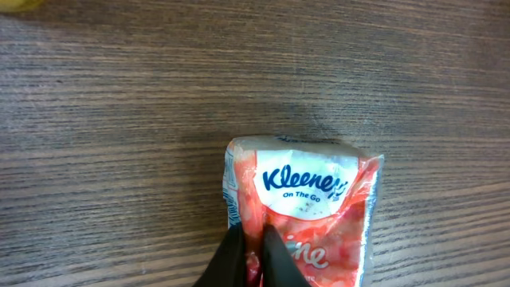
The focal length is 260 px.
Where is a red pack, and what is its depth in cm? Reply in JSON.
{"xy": [300, 183], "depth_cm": 8.5}
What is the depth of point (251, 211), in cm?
8.2
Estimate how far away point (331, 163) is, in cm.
8.7
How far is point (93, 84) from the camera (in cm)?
8.5
